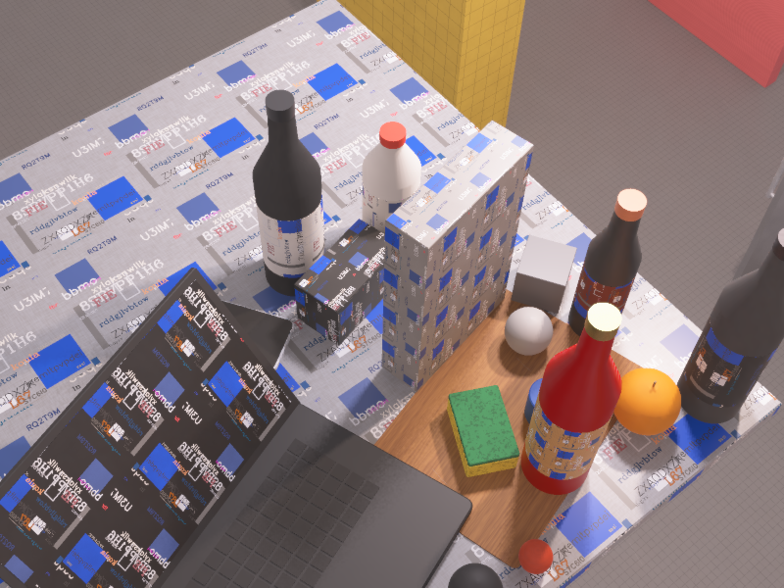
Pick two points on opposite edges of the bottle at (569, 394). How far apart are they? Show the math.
True span ≈ 7.4 cm
Endpoints: (541, 383), (613, 412)
Span in pixels = sqrt((613 - 541)^2 + (412 - 383)^2) = 78 px
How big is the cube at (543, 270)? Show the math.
True span ≈ 8.2 cm
Endpoints: (533, 306), (552, 241)
Span in pixels = sqrt((552 - 533)^2 + (306 - 241)^2) = 68 px
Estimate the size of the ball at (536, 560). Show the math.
True span ≈ 3.4 cm
Endpoints: (536, 539), (536, 573)
Span in pixels = 573 - 539 = 34 px
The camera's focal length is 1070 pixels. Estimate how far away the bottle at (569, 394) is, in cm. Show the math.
Distance = focal length * true span / span in pixels = 1070 * 7.4 / 78 = 101.5 cm
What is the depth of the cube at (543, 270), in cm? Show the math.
Distance = focal length * true span / span in pixels = 1070 * 8.2 / 68 = 129.0 cm
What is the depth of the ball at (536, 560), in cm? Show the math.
Distance = focal length * true span / span in pixels = 1070 * 3.4 / 34 = 107.0 cm
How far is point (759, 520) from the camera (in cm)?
206.9
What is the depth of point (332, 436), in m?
1.193
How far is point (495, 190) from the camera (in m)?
1.068
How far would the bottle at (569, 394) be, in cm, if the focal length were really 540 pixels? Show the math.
Distance = focal length * true span / span in pixels = 540 * 7.4 / 78 = 51.2 cm
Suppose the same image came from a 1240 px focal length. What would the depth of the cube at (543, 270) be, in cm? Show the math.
Distance = focal length * true span / span in pixels = 1240 * 8.2 / 68 = 149.5 cm
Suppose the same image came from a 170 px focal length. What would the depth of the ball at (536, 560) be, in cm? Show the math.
Distance = focal length * true span / span in pixels = 170 * 3.4 / 34 = 17.0 cm
